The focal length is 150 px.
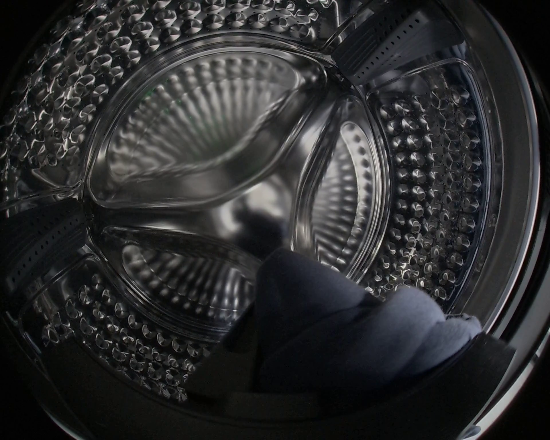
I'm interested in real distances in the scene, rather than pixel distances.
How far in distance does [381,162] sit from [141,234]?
389mm

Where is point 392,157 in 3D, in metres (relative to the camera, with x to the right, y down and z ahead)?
(0.205, -0.108, 0.205)

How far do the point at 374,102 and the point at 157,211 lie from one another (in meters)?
0.354

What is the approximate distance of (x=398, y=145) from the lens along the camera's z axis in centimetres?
18.7

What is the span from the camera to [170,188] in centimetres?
14.8

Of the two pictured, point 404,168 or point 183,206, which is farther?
point 404,168

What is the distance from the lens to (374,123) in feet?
0.627

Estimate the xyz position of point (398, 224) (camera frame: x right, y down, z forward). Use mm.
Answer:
(217, 8, 215)

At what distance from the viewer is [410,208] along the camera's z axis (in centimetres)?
20.2

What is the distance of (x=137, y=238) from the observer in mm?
156

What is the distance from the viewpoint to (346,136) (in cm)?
19.8

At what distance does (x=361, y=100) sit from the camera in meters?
0.178

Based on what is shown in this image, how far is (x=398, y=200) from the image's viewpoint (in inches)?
8.54

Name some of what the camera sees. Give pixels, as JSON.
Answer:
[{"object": "drum", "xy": [200, 115]}]

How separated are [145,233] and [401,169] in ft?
1.326

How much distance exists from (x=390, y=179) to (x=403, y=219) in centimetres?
7.4
